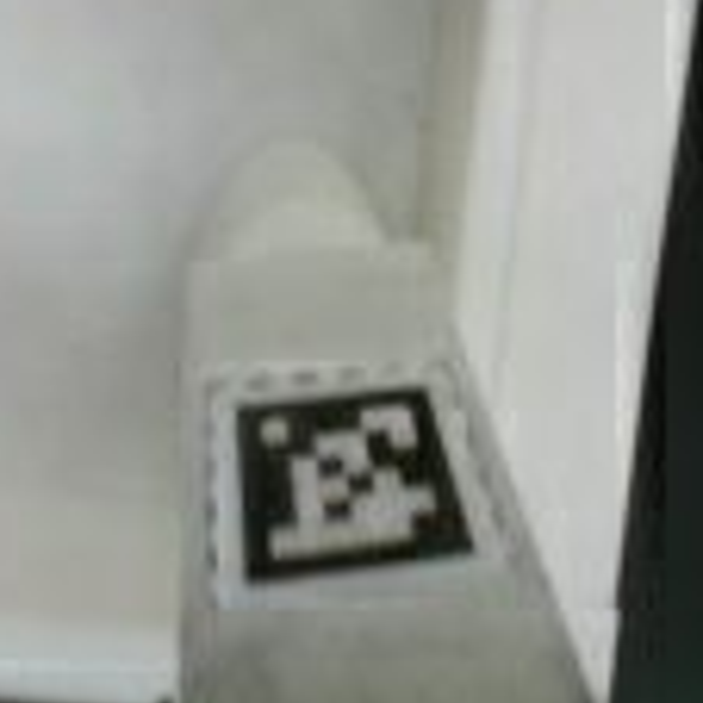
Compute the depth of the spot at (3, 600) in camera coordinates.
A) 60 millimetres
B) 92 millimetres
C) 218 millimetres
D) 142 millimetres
D
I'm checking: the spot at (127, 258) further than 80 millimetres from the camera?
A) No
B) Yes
B
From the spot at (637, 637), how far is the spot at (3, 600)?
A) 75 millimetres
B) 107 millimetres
B
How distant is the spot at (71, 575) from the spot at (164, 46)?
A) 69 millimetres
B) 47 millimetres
B
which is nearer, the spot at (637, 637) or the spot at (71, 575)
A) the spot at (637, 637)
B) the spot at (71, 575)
B
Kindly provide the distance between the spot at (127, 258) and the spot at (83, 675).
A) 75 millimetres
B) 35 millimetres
B
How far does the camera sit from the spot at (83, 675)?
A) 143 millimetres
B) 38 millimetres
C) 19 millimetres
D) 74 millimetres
A
